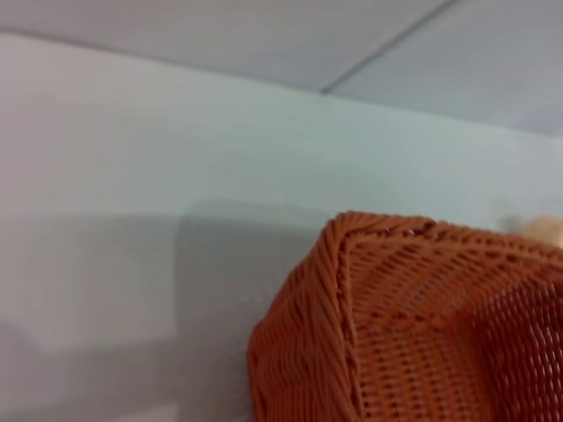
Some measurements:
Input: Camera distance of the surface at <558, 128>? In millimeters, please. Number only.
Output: 657
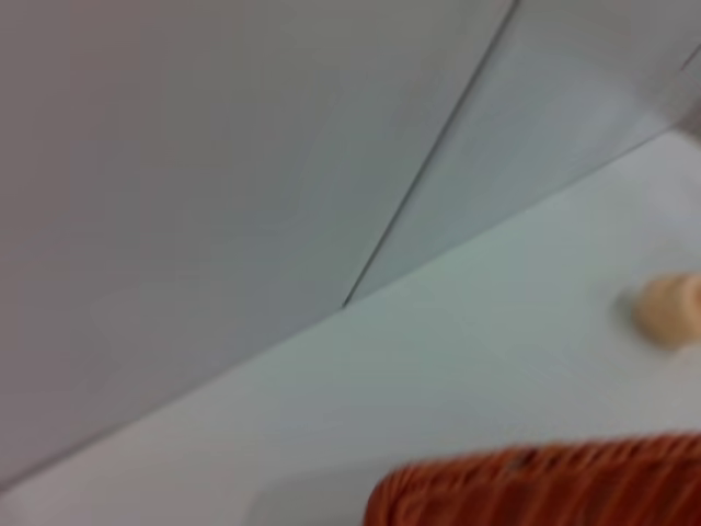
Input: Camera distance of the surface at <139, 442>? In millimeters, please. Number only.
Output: 345
